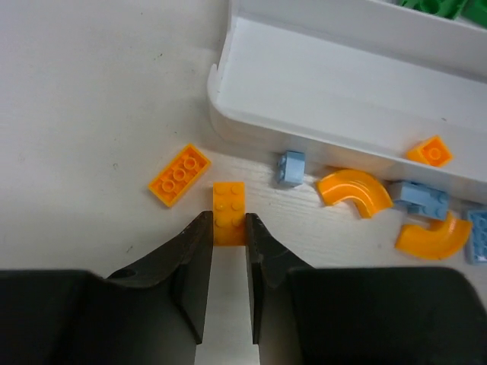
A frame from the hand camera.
Horizontal position check: is the orange plate seen at [180, 175] right or left of the light blue brick seen at [289, 168] in the image?

left

Is the orange plate seen at [180, 175] narrow enough for fingers limited to a 0.04 m opening?

yes

Does the small orange brick seen at [229, 209] measure more than 0.03 m in width?

no

